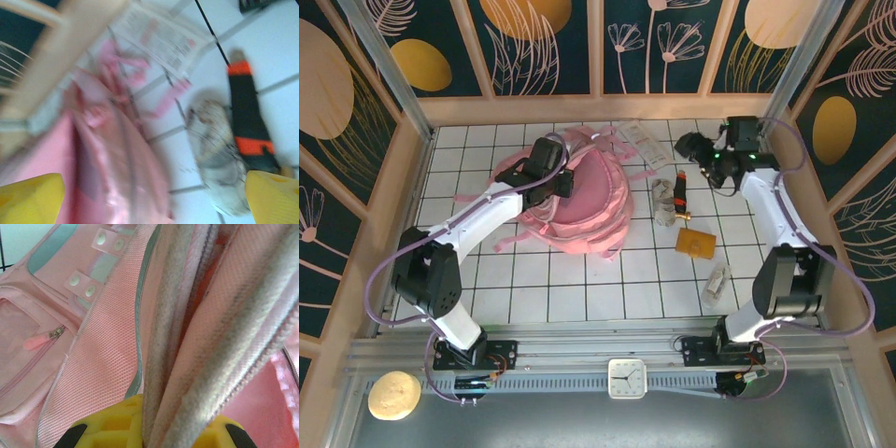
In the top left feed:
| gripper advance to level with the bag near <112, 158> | 15.8 centimeters |
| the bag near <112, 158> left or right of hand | left |
